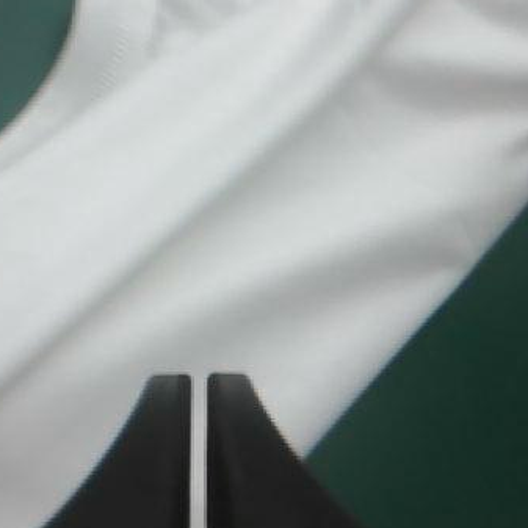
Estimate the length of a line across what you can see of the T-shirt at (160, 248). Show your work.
Actual size ≈ 15.0 cm
Opposite edges: (34, 98), (319, 438)
Size in pixels = √((319 − 34)² + (438 − 98)²) = 444 px
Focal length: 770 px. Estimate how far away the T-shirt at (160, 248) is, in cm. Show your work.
Depth = focal length × actual size ÷ size in pixels = 770 × 15.0 ÷ 444 = 26.0 cm
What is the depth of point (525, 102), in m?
0.33
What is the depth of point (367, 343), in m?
0.28
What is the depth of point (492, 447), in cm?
28.7
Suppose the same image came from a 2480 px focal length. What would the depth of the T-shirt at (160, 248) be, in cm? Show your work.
Depth = focal length × actual size ÷ size in pixels = 2480 × 15.0 ÷ 444 = 83.8 cm
